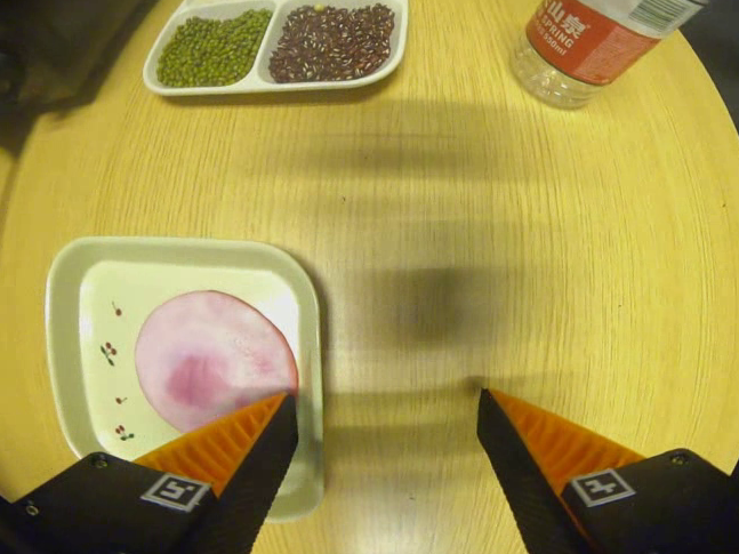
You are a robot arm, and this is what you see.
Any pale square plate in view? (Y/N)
Y.

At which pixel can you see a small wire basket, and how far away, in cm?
I can't answer that: there isn't a small wire basket in the photo.

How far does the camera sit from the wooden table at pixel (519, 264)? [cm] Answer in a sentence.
In this image, the depth of the wooden table at pixel (519, 264) is roughly 16.4 centimetres.

